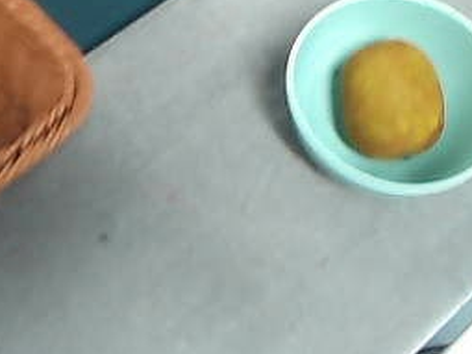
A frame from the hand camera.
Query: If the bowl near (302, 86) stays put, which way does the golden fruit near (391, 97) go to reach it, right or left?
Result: Left
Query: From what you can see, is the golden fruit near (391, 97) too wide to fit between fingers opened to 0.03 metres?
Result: Yes
